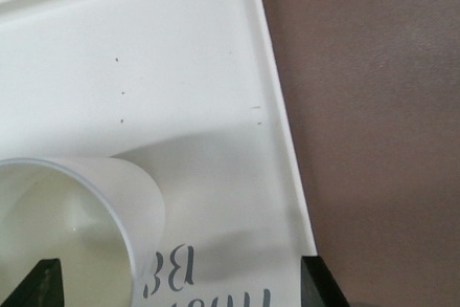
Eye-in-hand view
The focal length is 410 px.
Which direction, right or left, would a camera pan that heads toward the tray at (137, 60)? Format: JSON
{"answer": "left"}

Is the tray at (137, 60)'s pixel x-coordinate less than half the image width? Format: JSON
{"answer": "yes"}

